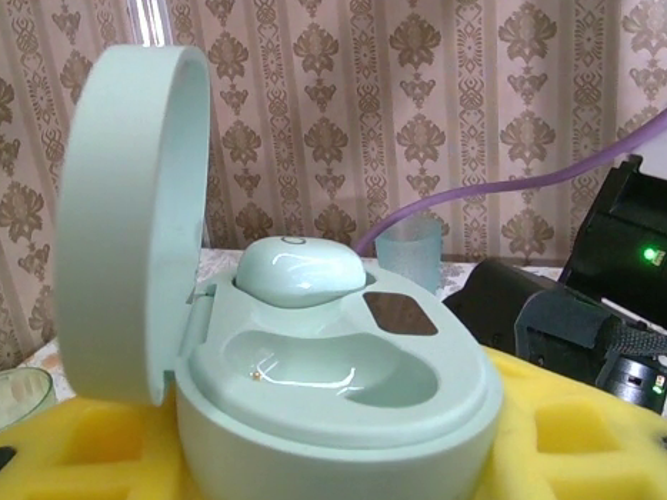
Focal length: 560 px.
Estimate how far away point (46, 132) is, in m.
0.691
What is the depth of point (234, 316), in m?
0.074
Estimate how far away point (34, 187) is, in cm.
67.5
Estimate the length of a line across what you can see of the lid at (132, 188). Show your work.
Physical size ≈ 3.7 cm
Opposite edges: (113, 399), (146, 48)
Apparent size = sqrt((146 - 113)^2 + (399 - 48)^2) = 353 px
